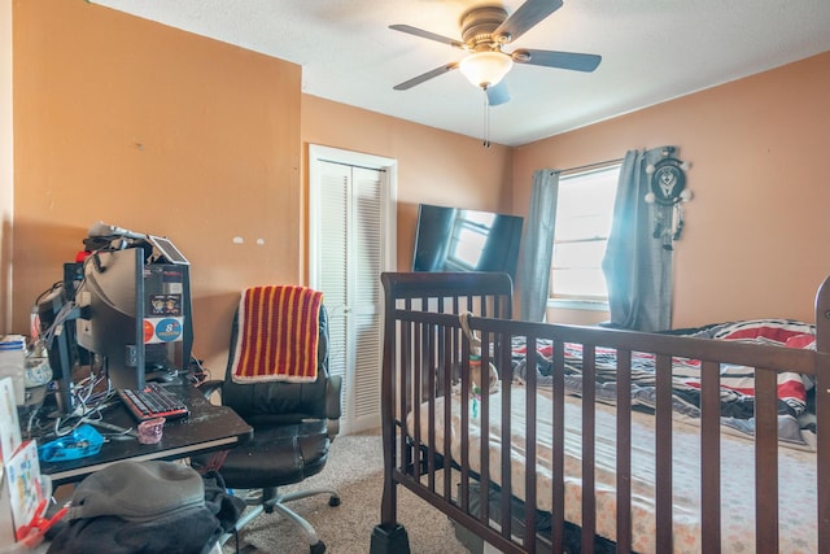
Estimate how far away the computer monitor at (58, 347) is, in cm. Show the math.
Opposite edges: (45, 291), (71, 411)
True size ≈ 36.8 cm
Size in the image = √((71 - 45)² + (411 - 291)²) = 123 px
Focal length ≈ 440 px
Depth = focal length × true size / size in the image = 440 × 36.8 / 123 = 131.6 cm
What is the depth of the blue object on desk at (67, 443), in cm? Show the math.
Opposite edges: (42, 462), (101, 433)
True size ≈ 16.5 cm
Size in the image = √((101 - 42)² + (462 - 433)²) = 66 px
Depth = focal length × true size / size in the image = 440 × 16.5 / 66 = 110.0 cm
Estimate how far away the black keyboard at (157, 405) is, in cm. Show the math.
Opposite edges: (117, 390), (188, 413)
True size ≈ 24.2 cm
Size in the image = √((188 - 117)² + (413 - 390)²) = 75 px
Depth = focal length × true size / size in the image = 440 × 24.2 / 75 = 142.0 cm
